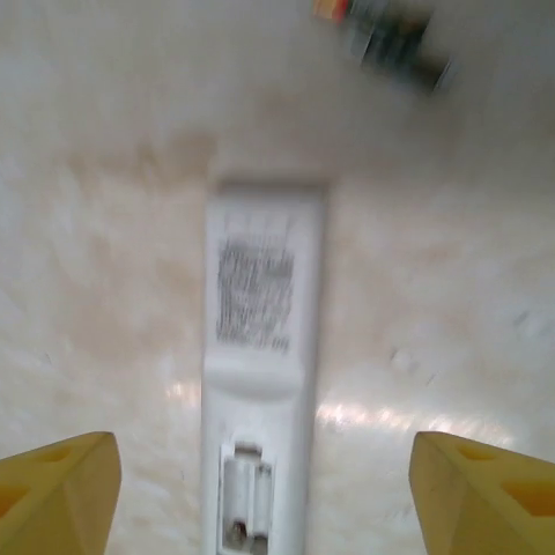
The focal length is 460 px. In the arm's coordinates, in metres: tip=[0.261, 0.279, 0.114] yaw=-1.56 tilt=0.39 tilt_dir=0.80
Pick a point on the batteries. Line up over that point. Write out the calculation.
Batteries: at (390, 28)
Going straight down, the gripper lands at: (333, 321)
Offset right in the image ~ 0.018 m
Offset up in the image ~ 0.114 m
Image right, in the arm's axes = (cos(yaw), sin(yaw)) = (cos(-1.56), sin(-1.56)) = (0.011, -1.000)
Image up, in the arm's axes = (-sin(yaw), cos(yaw)) = (1.000, 0.011)
Move = offset right * image right + offset up * image up = 0.018 * (0.011, -1.000) + 0.114 * (1.000, 0.011) = (0.114, -0.017) m
Goal = tip + move = (0.261, 0.279) + (0.114, -0.017) = (0.375, 0.262) m
Length of the move = sqrt(0.114**2 + (-0.017)**2) = 0.115 m
Already lined up (within 0.02 m)? 0.115 >= 0.02, so no
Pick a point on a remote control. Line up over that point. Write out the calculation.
Remote control: at (263, 348)
Going straight down, the gripper lands at: (333, 321)
Offset right in the image ~ -0.026 m
Offset up in the image ~ -0.008 m
Image right, in the arm's axes = (cos(yaw), sin(yaw)) = (cos(-1.56), sin(-1.56)) = (0.011, -1.000)
Image up, in the arm's axes = (-sin(yaw), cos(yaw)) = (1.000, 0.011)
Move = offset right * image right + offset up * image up = -0.026 * (0.011, -1.000) + (-0.008) * (1.000, 0.011) = (-0.008, 0.026) m
Goal = tip + move = (0.261, 0.279) + (-0.008, 0.026) = (0.253, 0.305) m
Length of the move = sqrt((-0.008)**2 + 0.026**2) = 0.027 m
Already lined up (within 0.02 m)? 0.027 >= 0.02, so no
